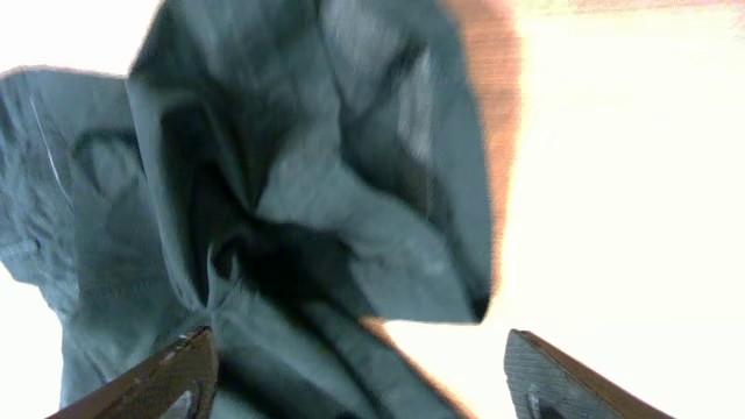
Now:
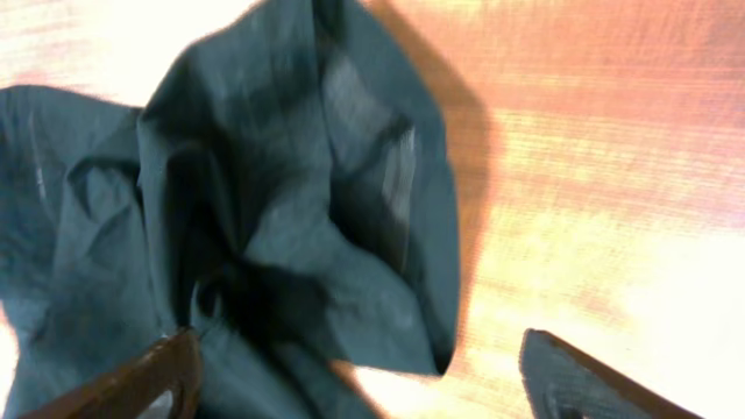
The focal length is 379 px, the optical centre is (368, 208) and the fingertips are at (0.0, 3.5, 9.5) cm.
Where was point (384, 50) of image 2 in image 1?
out of view
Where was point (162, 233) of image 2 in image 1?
[166, 196]
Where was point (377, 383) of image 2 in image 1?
[411, 334]
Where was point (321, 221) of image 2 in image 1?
[334, 167]
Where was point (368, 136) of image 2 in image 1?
[376, 68]
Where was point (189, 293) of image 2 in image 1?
[204, 258]
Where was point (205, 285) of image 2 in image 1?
[219, 248]
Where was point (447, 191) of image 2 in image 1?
[472, 116]
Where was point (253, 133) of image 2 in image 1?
[251, 81]
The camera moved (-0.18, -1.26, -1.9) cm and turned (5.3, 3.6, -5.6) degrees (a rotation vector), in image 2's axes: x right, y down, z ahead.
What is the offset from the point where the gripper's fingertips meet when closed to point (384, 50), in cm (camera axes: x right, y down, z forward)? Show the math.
In image 1: out of view, so can't triangulate
Depth: about 20.3 cm
Right of the camera = (x - centre x) * depth / focal length = (384 - 368) * 20.3 / 379 = 0.9 cm
Down from the camera = (y - centre y) * depth / focal length = (50 - 208) * 20.3 / 379 = -8.5 cm
Offset = (right, down, depth) - fingertips = (0.9, -8.5, 20.3) - (0.0, 3.5, 9.5) = (0.9, -12.0, 10.8) cm
Between the fingers? no
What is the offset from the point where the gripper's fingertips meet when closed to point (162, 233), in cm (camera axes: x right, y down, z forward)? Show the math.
In image 1: (166, 196)
Lens distortion: small
Without the rotation = (166, 196) rotated by (-5.3, -3.6, 5.6) degrees = (135, 210)
Shift in x = 135 - 162 = -27 px
Pixels from centre = 135 - 368 = -233 px
Depth = (focal length * move right - pixels from centre * move ahead) / shift = (379 * (-0.18) - (-233) * (-1.9)) / (-27) = (-68.22 - 442.7) / (-27) = -510.92 / (-27) = 18.9 cm
Right of the camera = (x - centre x) * depth / focal length = (162 - 368) * 18.9 / 379 = -10.3 cm
Down from the camera = (y - centre y) * depth / focal length = (233 - 208) * 18.9 / 379 = 1.2 cm
Offset = (right, down, depth) - fingertips = (-10.3, 1.2, 18.9) - (0.0, 3.5, 9.5) = (-10.3, -2.3, 9.4) cm
Between the fingers? no
